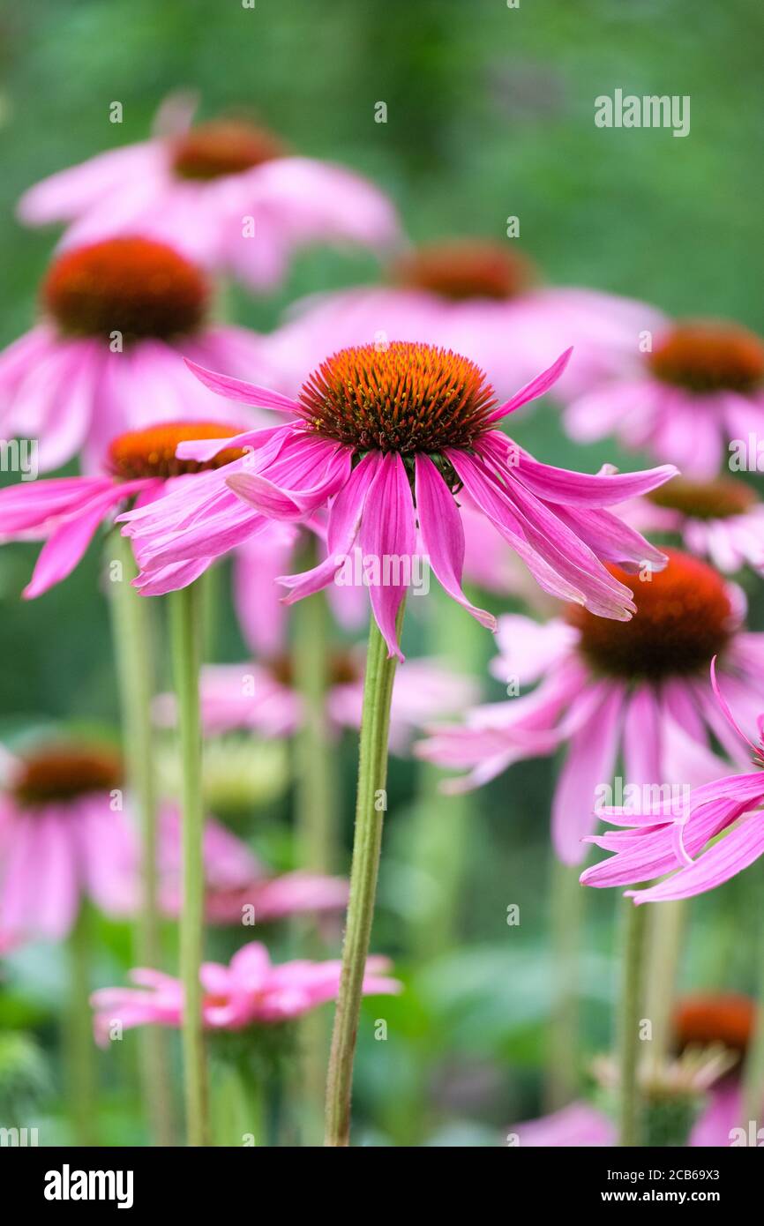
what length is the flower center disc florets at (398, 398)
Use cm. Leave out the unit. 3.4
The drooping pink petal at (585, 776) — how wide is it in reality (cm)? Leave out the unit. 1.0
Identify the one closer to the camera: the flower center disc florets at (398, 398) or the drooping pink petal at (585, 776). flower center disc florets
